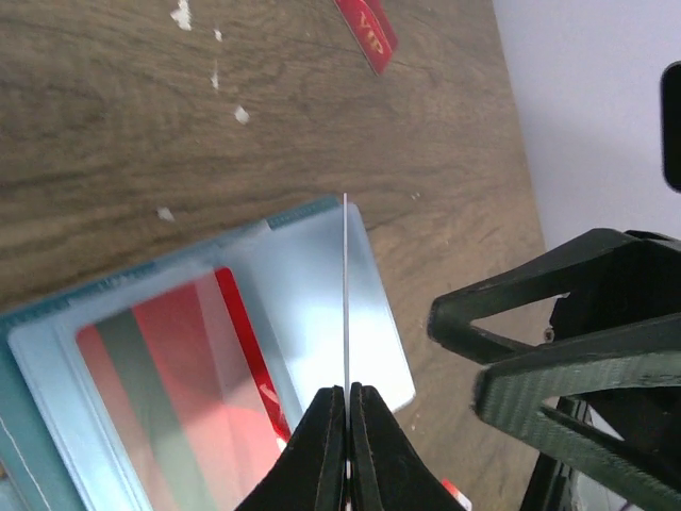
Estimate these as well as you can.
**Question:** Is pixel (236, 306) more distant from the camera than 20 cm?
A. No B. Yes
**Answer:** A

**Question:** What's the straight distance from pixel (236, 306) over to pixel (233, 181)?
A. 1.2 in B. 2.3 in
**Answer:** B

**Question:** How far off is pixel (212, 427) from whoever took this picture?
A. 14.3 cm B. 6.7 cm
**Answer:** A

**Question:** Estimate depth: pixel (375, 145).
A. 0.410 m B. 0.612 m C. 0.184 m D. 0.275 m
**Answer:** D

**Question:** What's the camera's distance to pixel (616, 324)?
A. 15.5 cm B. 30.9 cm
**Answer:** A

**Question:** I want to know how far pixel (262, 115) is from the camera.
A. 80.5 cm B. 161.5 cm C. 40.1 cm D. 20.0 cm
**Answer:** D

